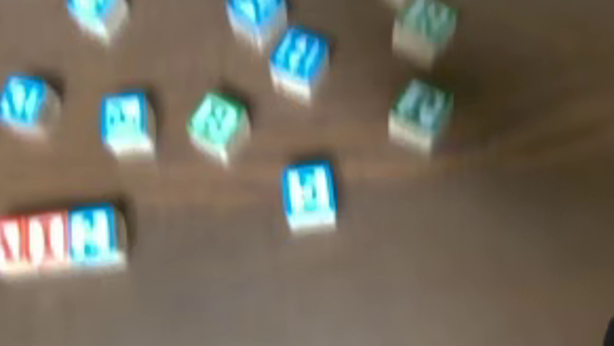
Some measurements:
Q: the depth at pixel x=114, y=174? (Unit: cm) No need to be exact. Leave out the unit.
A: 47
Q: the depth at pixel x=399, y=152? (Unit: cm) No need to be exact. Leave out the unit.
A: 46
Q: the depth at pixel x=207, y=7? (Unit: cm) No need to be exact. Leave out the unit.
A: 50
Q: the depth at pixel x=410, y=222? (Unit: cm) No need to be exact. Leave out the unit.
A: 45
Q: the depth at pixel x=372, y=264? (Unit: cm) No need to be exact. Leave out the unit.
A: 44
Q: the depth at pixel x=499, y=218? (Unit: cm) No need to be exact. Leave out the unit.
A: 44
